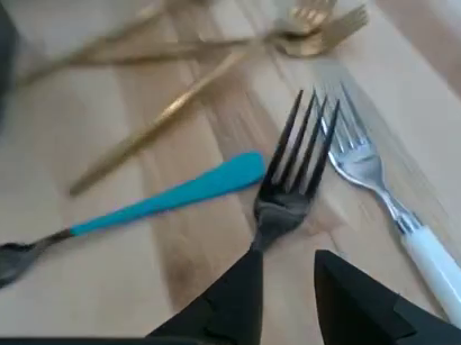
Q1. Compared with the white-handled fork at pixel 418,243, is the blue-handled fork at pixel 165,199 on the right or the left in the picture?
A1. Left

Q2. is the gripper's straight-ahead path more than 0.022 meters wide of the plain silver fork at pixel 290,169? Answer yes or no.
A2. No

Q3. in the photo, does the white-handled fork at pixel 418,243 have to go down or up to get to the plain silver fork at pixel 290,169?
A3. Up

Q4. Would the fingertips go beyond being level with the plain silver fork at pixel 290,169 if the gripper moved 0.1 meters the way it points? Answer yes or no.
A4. Yes

